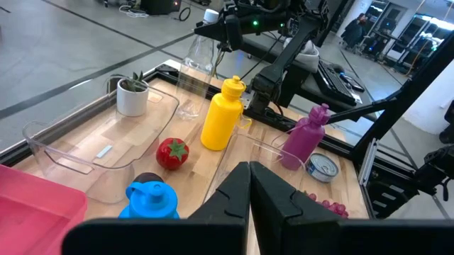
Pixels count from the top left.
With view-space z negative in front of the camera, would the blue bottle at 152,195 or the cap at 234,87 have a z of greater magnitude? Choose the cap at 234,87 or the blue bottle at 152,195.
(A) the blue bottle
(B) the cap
B

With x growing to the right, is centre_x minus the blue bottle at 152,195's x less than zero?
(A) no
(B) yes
A

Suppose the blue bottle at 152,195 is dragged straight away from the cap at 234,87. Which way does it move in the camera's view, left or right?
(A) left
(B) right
A

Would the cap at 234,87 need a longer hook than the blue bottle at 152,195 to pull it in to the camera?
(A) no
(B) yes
B

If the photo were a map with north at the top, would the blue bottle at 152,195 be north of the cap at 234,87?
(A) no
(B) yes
A

